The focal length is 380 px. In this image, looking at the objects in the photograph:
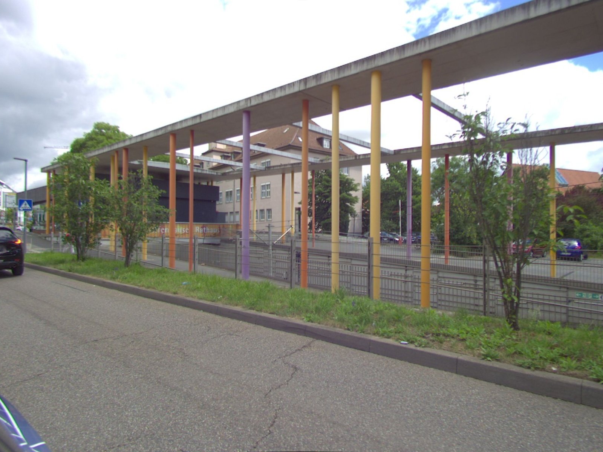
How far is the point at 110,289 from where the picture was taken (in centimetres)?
929

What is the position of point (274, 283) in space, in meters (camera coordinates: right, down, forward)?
(-1.13, 2.35, 15.99)

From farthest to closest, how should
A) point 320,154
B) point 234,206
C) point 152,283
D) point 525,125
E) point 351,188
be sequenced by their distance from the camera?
1. point 234,206
2. point 320,154
3. point 351,188
4. point 152,283
5. point 525,125

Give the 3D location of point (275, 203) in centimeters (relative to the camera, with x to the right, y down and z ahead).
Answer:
(-362, -307, 5235)

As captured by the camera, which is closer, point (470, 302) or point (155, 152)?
point (470, 302)

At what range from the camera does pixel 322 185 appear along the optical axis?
40.4 meters

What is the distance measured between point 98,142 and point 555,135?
61.5m

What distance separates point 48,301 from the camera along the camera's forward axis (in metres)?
8.32

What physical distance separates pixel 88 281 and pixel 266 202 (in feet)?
145

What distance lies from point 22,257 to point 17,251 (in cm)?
25

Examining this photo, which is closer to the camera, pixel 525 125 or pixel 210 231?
pixel 525 125

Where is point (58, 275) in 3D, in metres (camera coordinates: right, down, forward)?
(-7.70, 1.54, 12.02)

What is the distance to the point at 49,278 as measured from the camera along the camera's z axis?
1230 cm

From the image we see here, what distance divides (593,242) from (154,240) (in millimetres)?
32411

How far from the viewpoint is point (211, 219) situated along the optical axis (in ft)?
120

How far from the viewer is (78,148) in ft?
199

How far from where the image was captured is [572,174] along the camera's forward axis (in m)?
59.5

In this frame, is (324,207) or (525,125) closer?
(525,125)

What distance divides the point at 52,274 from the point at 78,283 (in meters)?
2.48

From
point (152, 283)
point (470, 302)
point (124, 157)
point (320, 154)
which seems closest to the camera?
point (152, 283)

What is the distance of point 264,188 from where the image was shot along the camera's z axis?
5493cm

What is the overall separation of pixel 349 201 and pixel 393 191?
17576 mm

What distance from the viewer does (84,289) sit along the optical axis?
9.87 metres
